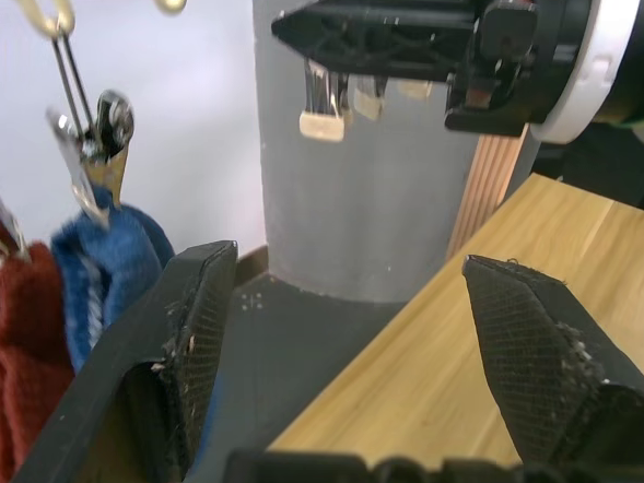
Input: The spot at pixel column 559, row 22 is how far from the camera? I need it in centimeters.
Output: I'd say 12.2 cm.
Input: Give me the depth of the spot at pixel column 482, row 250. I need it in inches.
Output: That's 16.3 in.
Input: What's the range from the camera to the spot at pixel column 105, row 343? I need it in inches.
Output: About 2.5 in.
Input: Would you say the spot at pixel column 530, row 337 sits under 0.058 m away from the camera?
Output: nope
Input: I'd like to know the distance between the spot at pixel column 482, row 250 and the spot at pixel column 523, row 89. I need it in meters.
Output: Straight line: 0.298 m.
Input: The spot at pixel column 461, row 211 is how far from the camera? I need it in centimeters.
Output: It's roughly 52.1 cm from the lens.
